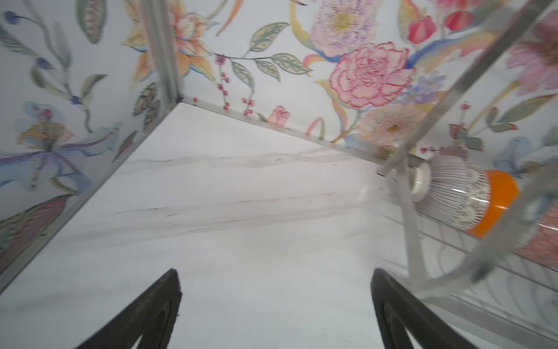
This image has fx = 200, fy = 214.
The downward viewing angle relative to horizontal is 50 deg.
